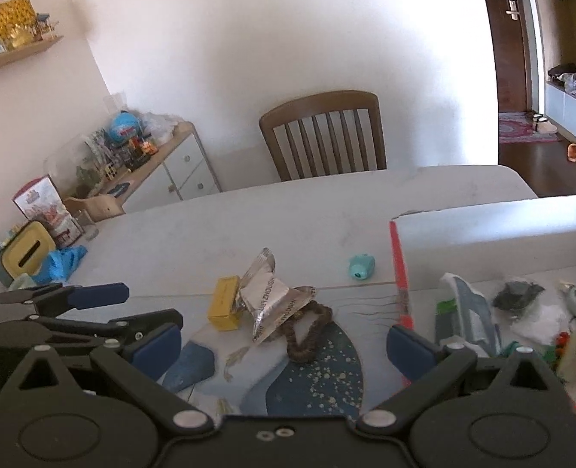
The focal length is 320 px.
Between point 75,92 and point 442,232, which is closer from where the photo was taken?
point 442,232

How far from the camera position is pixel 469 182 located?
49.0 centimetres

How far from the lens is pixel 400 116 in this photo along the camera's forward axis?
1145mm

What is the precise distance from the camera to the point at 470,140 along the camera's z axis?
1140 millimetres

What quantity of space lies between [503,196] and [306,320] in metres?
0.376

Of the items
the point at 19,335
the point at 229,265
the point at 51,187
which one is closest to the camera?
the point at 19,335

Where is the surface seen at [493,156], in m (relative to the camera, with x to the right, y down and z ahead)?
(0.887, -0.351, 1.153)

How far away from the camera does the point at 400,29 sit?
0.930 m

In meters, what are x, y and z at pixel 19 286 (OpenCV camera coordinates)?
(-0.638, 0.112, 0.553)

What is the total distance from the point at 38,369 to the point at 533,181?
7.294 ft

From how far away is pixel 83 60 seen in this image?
1.043 m

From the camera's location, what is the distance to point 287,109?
1113mm

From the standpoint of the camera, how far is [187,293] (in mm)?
477

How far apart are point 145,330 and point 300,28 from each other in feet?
3.795

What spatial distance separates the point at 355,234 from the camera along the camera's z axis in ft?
1.546

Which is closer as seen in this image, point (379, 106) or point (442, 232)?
point (442, 232)

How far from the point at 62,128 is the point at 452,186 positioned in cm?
128.7

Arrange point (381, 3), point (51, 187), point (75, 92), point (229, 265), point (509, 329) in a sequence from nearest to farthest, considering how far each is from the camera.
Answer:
point (509, 329) < point (229, 265) < point (51, 187) < point (381, 3) < point (75, 92)

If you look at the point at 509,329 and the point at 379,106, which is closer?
the point at 509,329

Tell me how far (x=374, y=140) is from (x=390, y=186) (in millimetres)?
656

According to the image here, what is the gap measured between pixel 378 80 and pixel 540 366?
121.3 cm

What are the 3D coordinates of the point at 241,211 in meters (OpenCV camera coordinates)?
(-0.091, -0.044, 0.623)

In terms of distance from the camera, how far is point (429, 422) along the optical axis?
0.168 ft
